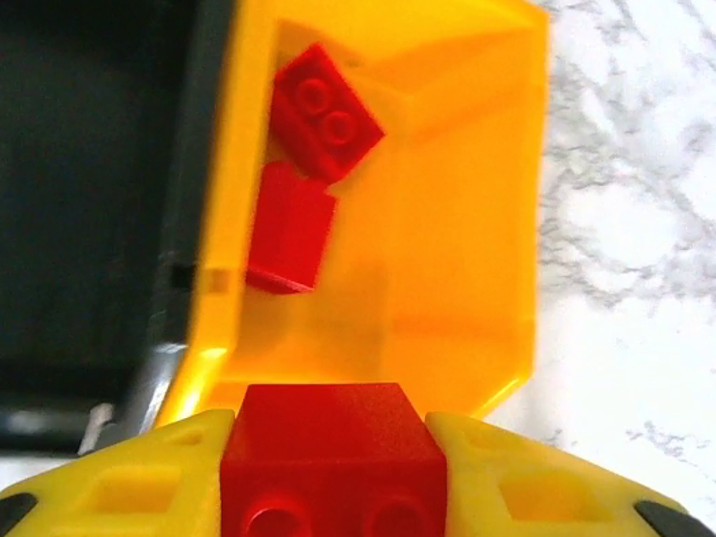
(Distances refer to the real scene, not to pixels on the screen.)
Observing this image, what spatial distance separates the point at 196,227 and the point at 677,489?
1.254 feet

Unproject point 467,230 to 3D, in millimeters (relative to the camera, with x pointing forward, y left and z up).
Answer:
(216, -43, 15)

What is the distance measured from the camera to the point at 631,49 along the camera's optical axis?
375 mm

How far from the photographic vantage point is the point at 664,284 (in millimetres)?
376

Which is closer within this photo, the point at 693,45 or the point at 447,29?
the point at 447,29

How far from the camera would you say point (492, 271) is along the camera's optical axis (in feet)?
0.662

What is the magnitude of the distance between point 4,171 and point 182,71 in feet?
0.275

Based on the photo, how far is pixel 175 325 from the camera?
0.420 ft

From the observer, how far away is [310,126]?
8.51 inches

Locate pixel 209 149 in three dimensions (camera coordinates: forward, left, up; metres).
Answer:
(0.136, 0.038, 0.030)

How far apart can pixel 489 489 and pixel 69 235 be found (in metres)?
0.171

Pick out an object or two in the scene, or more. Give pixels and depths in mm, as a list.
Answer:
- small open-top yellow plastic bin (467, 224): 216 mm

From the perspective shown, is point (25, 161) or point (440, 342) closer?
point (25, 161)

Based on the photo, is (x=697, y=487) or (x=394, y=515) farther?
(x=697, y=487)

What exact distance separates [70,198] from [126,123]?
1.39 inches

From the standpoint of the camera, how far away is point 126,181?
194 mm

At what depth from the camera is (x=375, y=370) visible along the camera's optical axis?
24.5 centimetres

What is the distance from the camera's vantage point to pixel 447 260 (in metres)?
0.223
